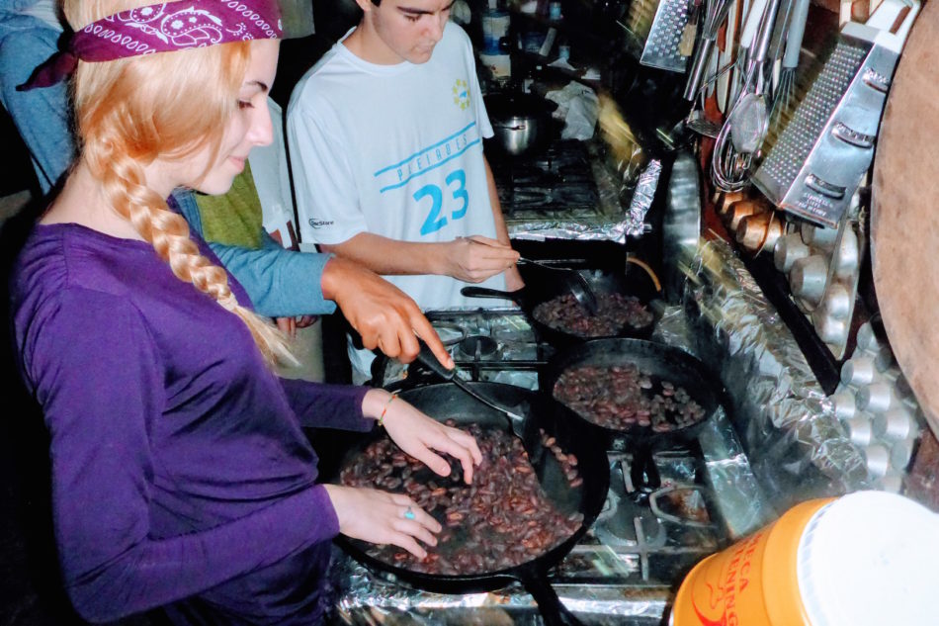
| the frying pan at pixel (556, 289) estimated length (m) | 0.4 |
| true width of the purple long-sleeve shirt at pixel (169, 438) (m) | 0.5 |
